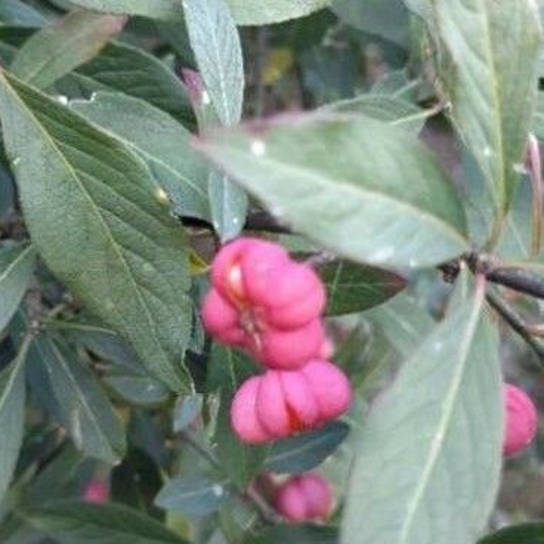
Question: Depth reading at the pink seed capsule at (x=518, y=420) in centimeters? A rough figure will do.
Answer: 29 cm

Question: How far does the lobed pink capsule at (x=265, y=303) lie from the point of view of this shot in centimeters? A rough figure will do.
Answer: 25 cm

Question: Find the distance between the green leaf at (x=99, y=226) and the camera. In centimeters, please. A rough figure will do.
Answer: 29 cm

